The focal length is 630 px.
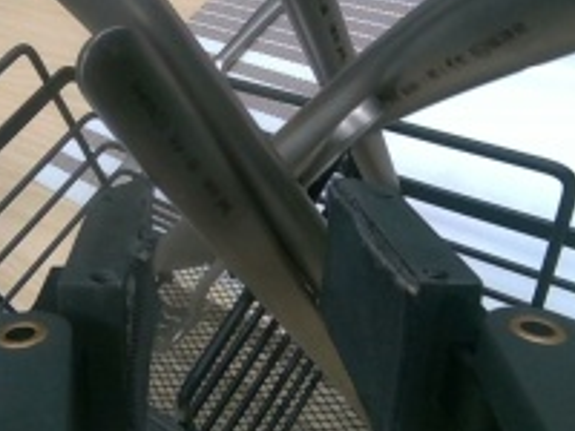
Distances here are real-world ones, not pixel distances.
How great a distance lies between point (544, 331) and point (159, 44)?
64mm

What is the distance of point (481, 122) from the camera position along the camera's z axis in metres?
0.330

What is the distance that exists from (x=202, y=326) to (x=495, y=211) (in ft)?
0.528

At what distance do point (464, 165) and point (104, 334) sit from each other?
27.1 centimetres

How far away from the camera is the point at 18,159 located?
37.3 centimetres

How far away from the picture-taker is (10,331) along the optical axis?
0.218ft

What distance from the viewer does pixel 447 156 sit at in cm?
32.1

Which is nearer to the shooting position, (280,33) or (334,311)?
(334,311)

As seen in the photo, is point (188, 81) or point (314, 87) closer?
point (188, 81)

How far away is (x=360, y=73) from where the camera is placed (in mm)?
110

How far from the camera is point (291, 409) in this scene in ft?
0.842

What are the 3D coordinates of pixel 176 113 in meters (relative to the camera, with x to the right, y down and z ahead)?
(-0.018, -0.016, 0.096)

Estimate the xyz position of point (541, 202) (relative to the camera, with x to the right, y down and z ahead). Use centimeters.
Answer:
(11.1, -0.6, 30.0)

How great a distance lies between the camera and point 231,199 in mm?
108

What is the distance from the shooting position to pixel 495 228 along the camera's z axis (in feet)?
0.965

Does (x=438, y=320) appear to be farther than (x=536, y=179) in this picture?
No

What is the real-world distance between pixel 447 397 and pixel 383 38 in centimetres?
5.8

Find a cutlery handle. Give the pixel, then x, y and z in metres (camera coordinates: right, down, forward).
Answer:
[208,165], at (-0.013, -0.008, 0.099)
